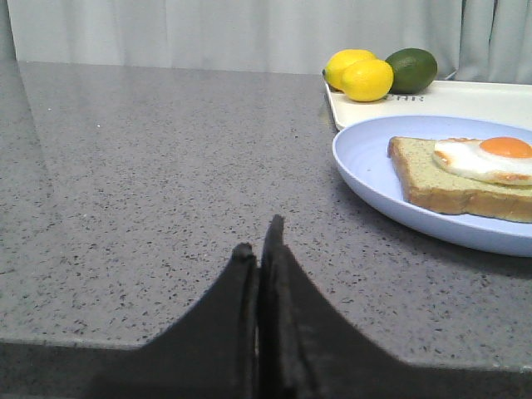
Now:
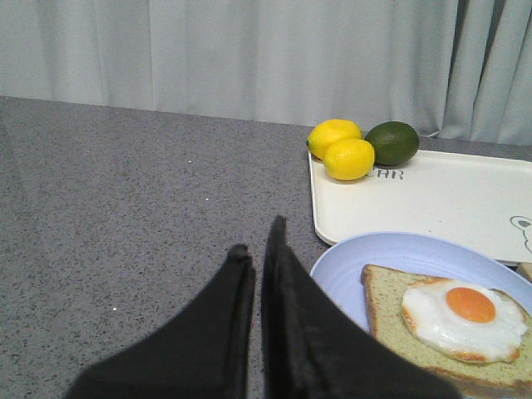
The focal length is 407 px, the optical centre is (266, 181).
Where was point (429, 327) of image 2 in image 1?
[465, 162]
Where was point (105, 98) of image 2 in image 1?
[122, 57]
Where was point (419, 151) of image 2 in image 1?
[437, 84]
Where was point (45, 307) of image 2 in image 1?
[67, 174]
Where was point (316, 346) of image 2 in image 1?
on the gripper
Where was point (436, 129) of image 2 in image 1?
[453, 69]
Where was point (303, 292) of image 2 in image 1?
on the gripper
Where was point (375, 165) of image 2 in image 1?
[393, 91]
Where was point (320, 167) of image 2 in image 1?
[339, 95]
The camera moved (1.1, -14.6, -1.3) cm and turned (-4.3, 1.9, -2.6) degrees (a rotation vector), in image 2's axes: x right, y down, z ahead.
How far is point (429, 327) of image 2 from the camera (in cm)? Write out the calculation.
Same point in image 1: (465, 162)
Lens distortion: small
With the camera's turn undone = (465, 162) rotated by (4.3, -1.9, 2.6) degrees = (451, 140)
Parallax in y = 140 - 327 = -187 px
Pixels from centre = 140 - 181 = -41 px
Depth = (focal length × move down - pixels from centre × move ahead) / parallax = (407 × (-14.6) - (-41) × (-1.3)) / (-187) = (-5942.2 - 53.3) / (-187) = -5995.5 / (-187) = 32.1 cm
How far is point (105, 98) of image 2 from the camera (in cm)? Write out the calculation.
Same point in image 1: (122, 57)
Lens distortion: small
With the camera's turn undone = (122, 57) rotated by (4.3, -1.9, 2.6) degrees = (109, 14)
Parallax in y = 14 - 98 = -84 px
Pixels from centre = 14 - 181 = -167 px
Depth = (focal length × move down - pixels from centre × move ahead) / parallax = (407 × (-14.6) - (-167) × (-1.3)) / (-84) = (-5942.2 - 217.1) / (-84) = -6159.3 / (-84) = 73.3 cm
